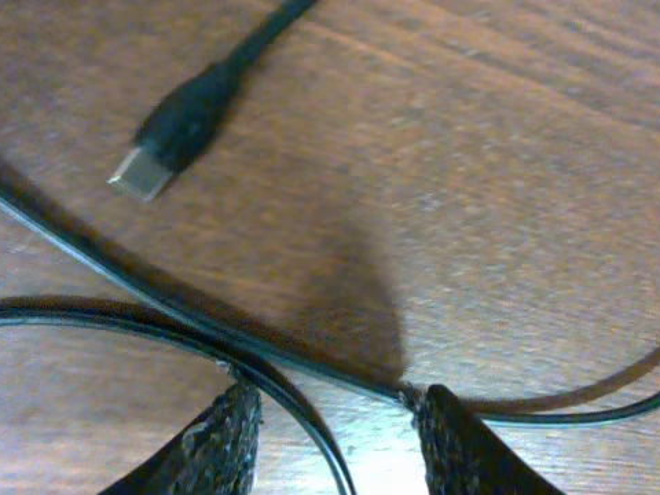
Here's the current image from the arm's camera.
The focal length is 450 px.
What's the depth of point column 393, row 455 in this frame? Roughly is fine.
around 4 inches

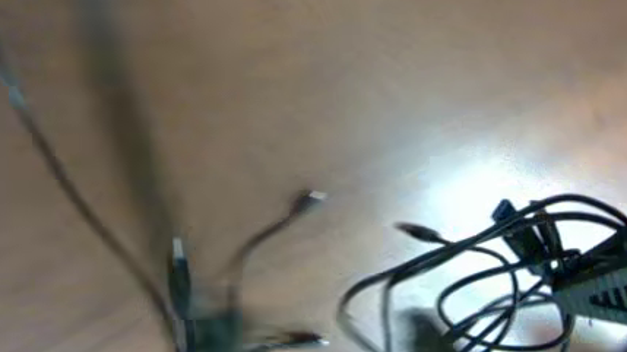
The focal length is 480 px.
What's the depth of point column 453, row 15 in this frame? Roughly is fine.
around 17 inches

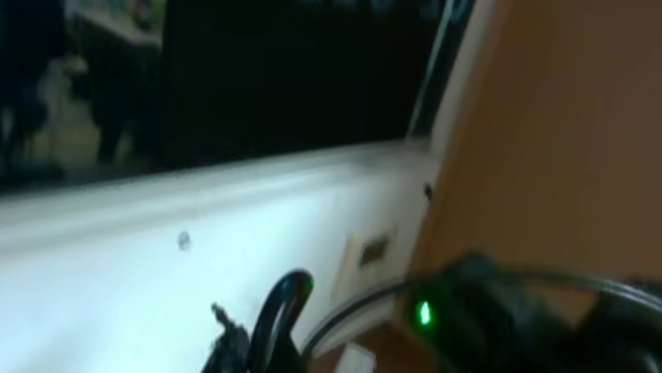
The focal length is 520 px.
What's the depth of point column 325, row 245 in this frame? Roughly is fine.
around 33 inches

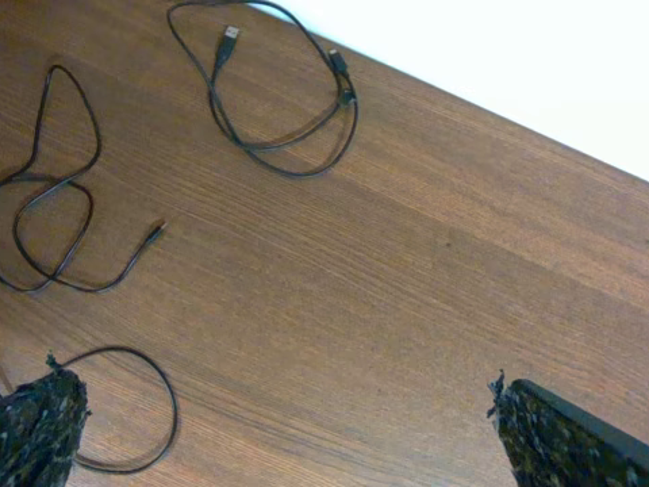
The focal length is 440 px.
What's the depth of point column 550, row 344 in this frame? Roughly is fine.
around 18 inches

